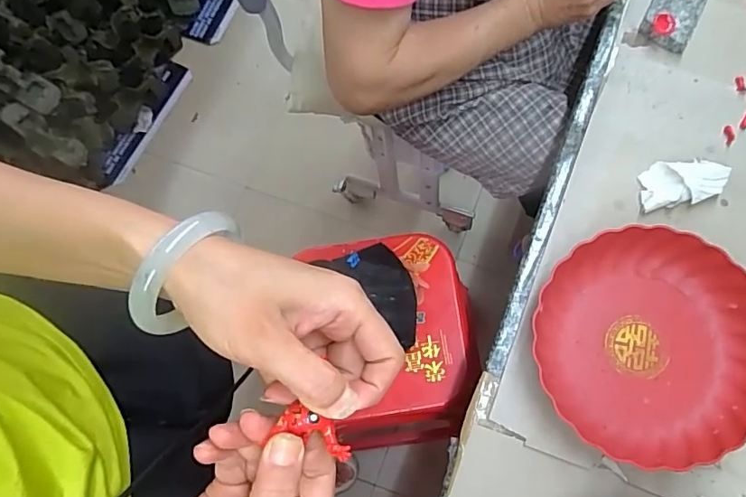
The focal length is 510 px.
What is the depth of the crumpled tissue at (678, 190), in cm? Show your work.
Endpoints: (638, 191), (730, 173)
Real span ≈ 10.7 cm
Span in pixels = √((730 - 638)² + (191 - 173)²) = 94 px
Distance = focal length × real span / span in pixels = 510 × 10.7 / 94 = 58.1 cm
